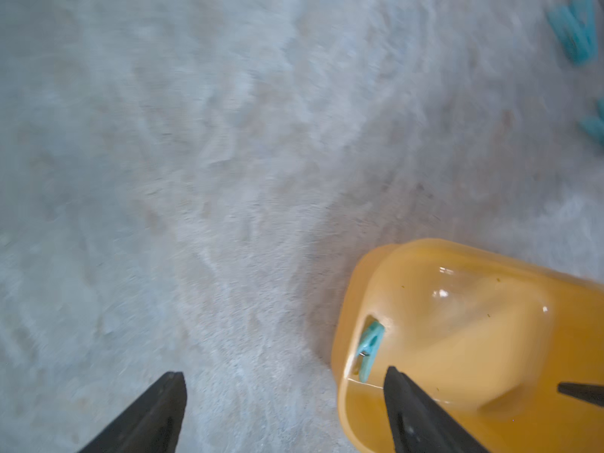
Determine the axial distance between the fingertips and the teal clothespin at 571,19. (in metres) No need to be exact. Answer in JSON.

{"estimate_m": 0.23}

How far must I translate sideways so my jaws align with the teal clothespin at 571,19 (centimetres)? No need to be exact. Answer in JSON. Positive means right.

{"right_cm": 26}

